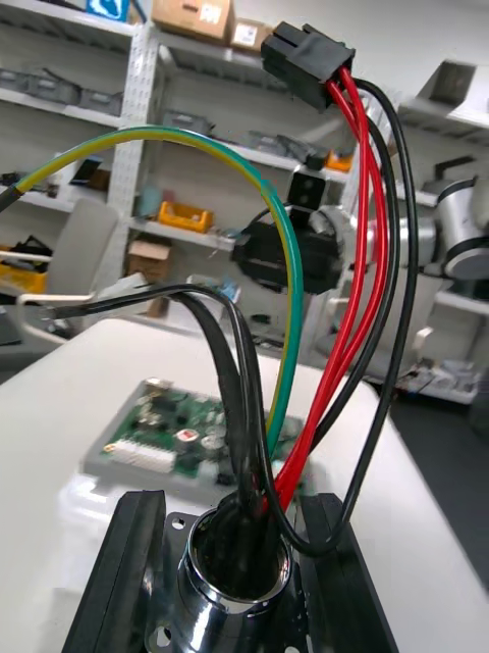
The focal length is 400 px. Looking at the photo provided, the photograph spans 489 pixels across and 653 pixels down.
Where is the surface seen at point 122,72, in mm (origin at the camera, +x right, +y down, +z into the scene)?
(-835, -1779, 2791)

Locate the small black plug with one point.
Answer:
(306,55)

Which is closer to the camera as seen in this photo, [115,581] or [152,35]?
[115,581]

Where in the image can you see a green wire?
(291,306)

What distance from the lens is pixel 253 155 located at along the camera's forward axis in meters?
2.80

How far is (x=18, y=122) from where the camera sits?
2.87 metres

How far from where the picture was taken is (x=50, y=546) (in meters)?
0.40

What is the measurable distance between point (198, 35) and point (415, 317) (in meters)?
2.23

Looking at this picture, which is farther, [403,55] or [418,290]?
[403,55]

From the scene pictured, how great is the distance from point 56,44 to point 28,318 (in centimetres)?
236.0

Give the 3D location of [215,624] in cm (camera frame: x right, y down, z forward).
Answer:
(-0.5, 6.3, 8.3)

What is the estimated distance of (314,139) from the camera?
3.06m

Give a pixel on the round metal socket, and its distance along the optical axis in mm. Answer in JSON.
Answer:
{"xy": [234, 572], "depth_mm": 87}

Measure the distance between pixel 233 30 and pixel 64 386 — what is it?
2761 millimetres

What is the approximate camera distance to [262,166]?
10.350 feet

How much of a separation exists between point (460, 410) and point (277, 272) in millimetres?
3365

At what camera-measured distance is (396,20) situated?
2.82 meters

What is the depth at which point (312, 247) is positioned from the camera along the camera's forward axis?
1.509 ft

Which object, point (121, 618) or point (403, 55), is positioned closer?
point (121, 618)

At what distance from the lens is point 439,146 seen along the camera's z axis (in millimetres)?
3053
